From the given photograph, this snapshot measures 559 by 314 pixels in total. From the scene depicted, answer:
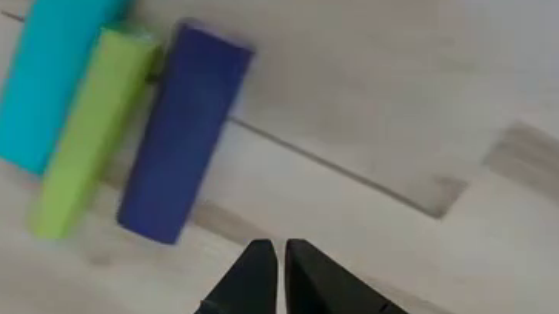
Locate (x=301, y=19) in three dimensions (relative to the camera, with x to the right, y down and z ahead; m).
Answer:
(0.007, -0.043, 0.162)

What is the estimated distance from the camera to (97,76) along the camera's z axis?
0.148m

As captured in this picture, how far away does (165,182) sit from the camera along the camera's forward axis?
168 mm

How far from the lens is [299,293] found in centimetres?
9.0

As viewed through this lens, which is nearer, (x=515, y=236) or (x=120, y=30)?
(x=120, y=30)

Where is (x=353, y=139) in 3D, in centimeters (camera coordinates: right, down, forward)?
(2.5, -0.6, 17.6)

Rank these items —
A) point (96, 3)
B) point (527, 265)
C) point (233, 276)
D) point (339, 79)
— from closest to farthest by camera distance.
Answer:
point (233, 276), point (96, 3), point (339, 79), point (527, 265)

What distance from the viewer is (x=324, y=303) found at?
0.250ft

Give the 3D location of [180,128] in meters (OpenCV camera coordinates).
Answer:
(-0.032, -0.009, 0.161)

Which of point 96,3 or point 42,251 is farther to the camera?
point 42,251

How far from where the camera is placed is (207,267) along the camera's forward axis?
19.7 cm

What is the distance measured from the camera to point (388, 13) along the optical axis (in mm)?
160

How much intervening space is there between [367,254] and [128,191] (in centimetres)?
9.2

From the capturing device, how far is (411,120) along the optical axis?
173 mm

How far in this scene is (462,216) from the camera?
0.185 m

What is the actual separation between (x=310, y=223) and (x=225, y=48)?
73mm

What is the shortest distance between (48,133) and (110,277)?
0.070 meters

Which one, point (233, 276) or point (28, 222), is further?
point (28, 222)

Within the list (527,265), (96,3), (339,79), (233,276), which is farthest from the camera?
(527,265)

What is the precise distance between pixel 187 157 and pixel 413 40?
0.082 metres

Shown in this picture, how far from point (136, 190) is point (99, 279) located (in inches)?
2.24

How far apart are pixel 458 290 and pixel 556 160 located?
0.059m

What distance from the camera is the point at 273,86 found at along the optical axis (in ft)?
0.557
